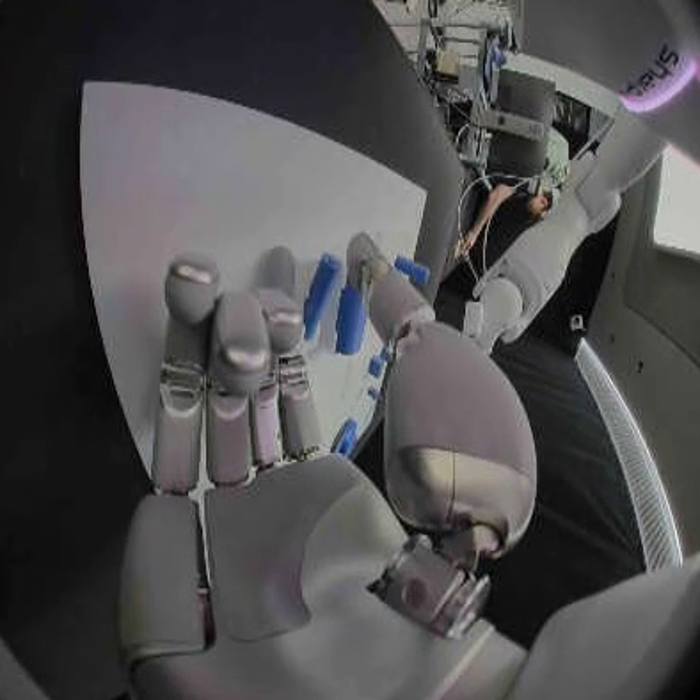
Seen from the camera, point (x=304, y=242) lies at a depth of 15.0 centimeters.
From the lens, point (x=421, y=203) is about 32.0 centimeters away.
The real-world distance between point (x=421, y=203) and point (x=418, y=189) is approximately 3.2 centimeters.
